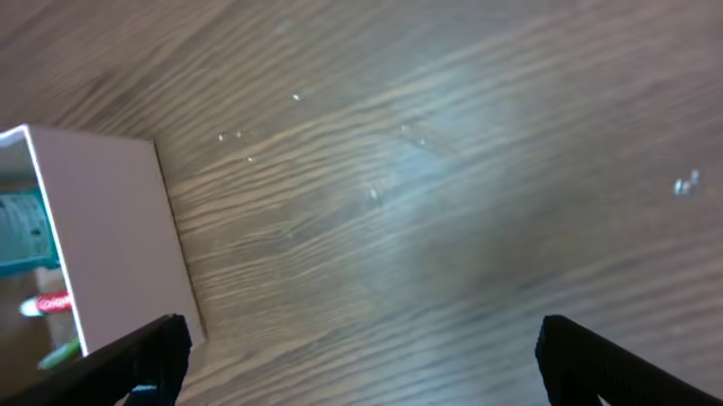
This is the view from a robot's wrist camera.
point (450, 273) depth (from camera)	26.5cm
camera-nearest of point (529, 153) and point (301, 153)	Point (529, 153)
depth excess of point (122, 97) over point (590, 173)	9.8cm
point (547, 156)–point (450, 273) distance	10.4cm
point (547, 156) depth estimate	24.4cm
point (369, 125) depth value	27.5cm
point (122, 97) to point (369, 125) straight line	23.7cm
